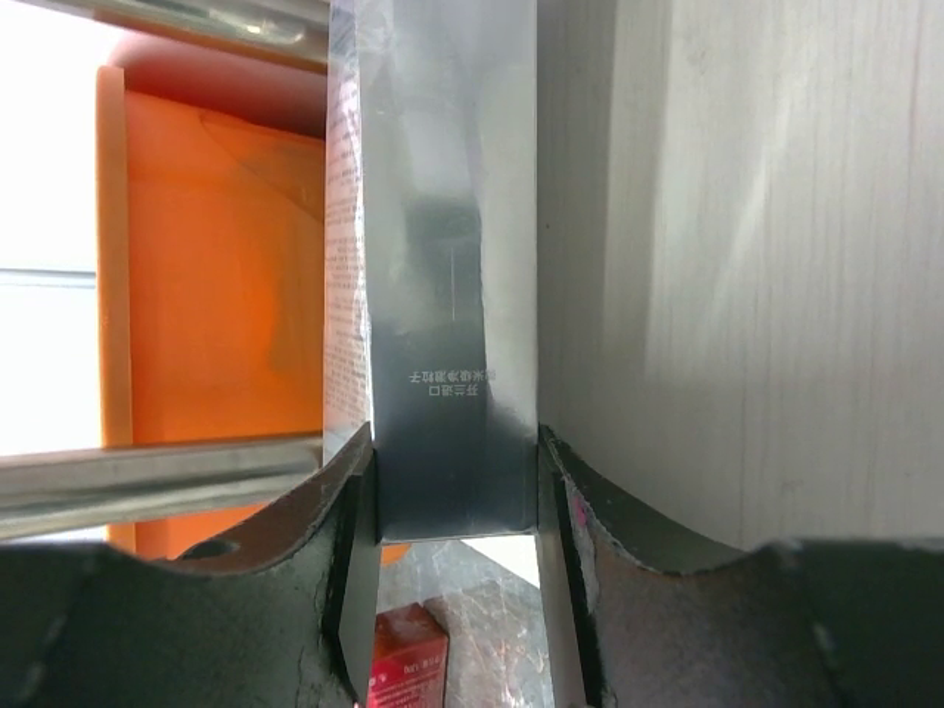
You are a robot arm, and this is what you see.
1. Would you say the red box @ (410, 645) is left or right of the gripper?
left
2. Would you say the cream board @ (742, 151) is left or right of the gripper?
right
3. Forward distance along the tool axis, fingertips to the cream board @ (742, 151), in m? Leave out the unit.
0.017
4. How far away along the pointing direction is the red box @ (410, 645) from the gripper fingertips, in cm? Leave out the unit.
0.6
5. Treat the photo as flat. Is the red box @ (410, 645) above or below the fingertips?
below
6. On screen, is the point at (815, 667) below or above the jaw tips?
below
